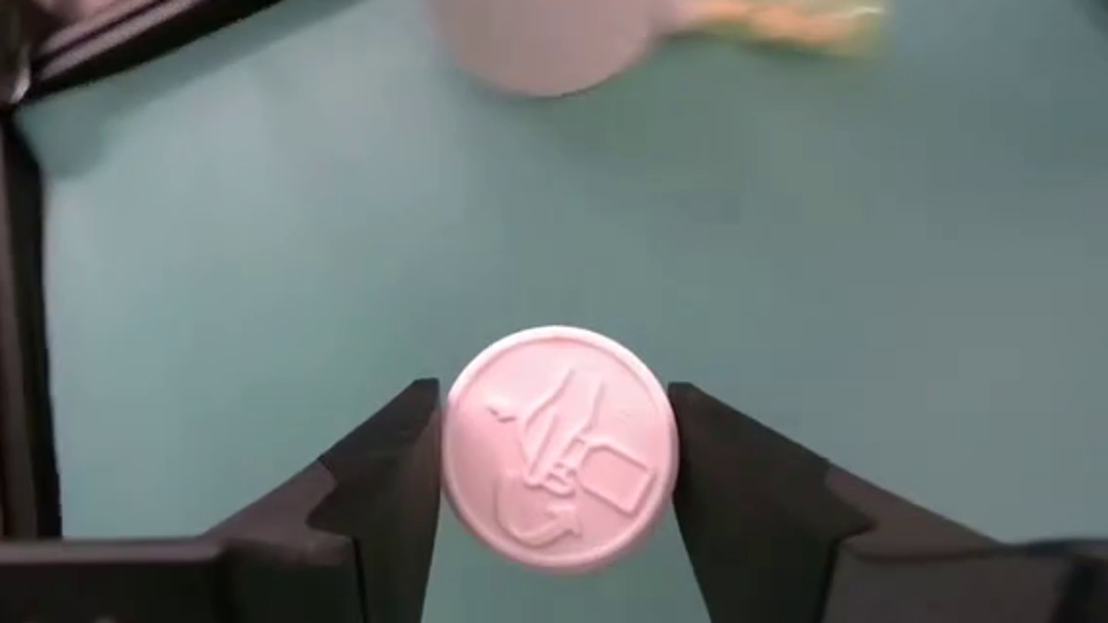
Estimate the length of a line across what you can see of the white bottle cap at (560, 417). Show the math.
Actual size ≈ 3.5 cm
Opposite edges: (560, 328), (560, 567)
Size in the image = 567 - 328 = 239 px
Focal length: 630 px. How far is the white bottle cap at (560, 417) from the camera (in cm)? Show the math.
Depth = focal length × actual size / size in the image = 630 × 3.5 / 239 = 9.2 cm
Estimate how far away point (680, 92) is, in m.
0.238
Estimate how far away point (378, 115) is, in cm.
26.5
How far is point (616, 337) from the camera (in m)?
0.221
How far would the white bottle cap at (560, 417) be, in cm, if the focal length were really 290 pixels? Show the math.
Depth = focal length × actual size / size in the image = 290 × 3.5 / 239 = 4.2 cm
